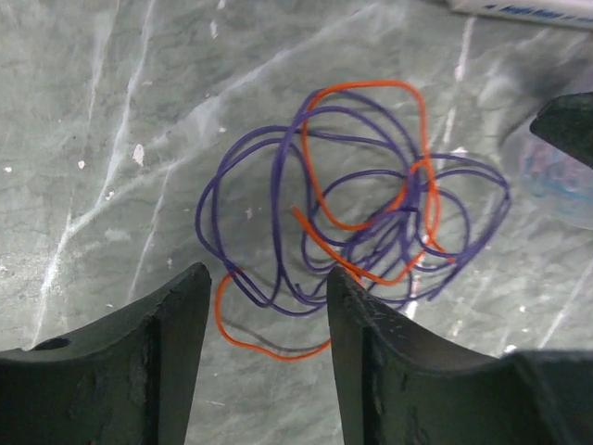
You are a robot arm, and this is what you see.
What depth does the camera see the point at (225, 375) at?
about 190mm
Please tell me the depth of the point at (47, 108) as seen from the camera.
about 131mm
Is the point at (168, 244) nearer to the camera than the point at (384, 405), or the other way round?
the point at (384, 405)
What's the camera's distance to the point at (69, 308)?
about 154mm
In this picture, how far from the camera is the point at (231, 66)?
about 147mm
Distance of the point at (229, 66) from camera < 220mm?
yes
